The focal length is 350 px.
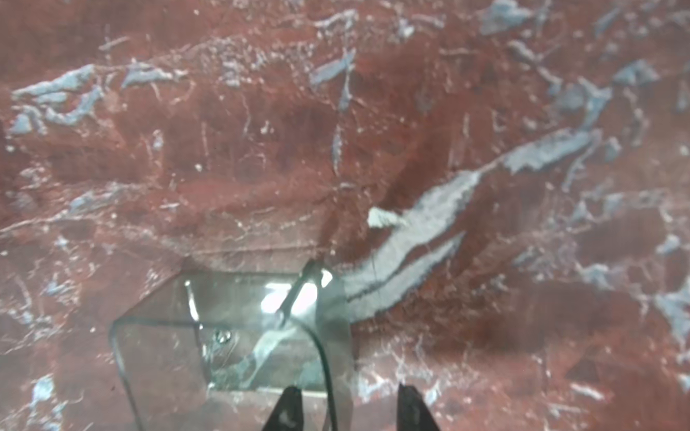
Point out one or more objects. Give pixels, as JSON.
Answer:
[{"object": "clear plastic tray", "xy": [235, 345]}]

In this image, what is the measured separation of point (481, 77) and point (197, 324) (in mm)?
111

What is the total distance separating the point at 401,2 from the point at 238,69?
4.4 centimetres

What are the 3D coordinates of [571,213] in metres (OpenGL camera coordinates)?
(0.060, 0.000, -0.091)

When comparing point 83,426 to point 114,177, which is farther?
point 83,426

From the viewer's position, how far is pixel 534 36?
0.080 meters

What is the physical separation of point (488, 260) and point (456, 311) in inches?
0.70

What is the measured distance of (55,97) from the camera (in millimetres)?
101

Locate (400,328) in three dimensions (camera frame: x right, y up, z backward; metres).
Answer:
(0.017, -0.033, -0.110)

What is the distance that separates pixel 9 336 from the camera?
0.441 ft

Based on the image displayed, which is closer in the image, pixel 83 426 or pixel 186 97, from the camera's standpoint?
pixel 186 97

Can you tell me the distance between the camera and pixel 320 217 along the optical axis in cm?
10.2

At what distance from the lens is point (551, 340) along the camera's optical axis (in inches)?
4.08

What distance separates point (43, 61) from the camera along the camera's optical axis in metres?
0.098

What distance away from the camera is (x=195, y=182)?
0.104 meters

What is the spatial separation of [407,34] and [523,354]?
0.092 meters

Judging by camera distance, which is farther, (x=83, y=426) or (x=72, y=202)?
(x=83, y=426)

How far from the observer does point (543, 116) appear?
85 millimetres
